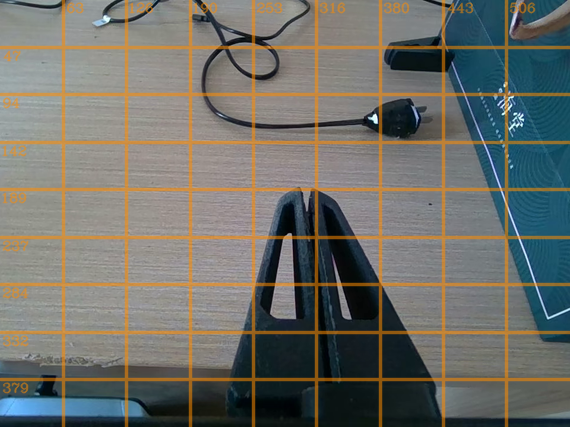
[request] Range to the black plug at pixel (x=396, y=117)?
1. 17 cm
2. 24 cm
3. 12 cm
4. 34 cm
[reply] 4.
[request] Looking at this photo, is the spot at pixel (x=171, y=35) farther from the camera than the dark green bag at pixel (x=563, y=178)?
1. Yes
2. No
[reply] 1.
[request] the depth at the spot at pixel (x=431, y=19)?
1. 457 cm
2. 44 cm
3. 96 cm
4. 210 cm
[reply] 2.
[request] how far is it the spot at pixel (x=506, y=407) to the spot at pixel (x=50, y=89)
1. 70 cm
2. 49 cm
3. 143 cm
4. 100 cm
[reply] 2.
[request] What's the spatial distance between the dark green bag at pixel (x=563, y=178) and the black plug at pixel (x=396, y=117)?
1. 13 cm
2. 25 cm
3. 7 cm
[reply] 1.
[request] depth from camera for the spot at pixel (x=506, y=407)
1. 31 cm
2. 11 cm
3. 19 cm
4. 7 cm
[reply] 1.
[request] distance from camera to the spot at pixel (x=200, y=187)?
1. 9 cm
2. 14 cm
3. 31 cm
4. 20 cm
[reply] 3.
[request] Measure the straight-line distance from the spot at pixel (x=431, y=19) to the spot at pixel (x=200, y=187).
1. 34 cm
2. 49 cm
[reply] 1.
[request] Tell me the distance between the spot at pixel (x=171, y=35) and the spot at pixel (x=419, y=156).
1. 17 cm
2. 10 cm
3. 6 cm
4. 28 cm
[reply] 4.
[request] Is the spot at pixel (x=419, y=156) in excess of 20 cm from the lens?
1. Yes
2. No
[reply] 1.
